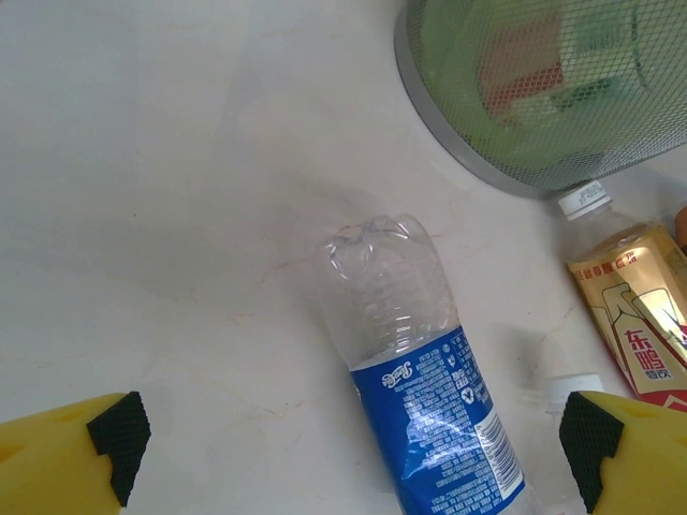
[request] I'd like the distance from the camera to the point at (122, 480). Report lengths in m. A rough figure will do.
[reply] Roughly 0.09 m from the viewpoint.
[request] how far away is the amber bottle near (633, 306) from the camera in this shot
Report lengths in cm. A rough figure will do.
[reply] The camera is 28 cm from the amber bottle near (633, 306).
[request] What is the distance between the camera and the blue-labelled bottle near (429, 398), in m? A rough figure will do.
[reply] The depth is 0.18 m.
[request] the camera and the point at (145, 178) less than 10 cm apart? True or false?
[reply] false
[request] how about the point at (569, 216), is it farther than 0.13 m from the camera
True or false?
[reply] true
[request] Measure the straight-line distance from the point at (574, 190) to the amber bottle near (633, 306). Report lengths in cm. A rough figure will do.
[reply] 9 cm or so.
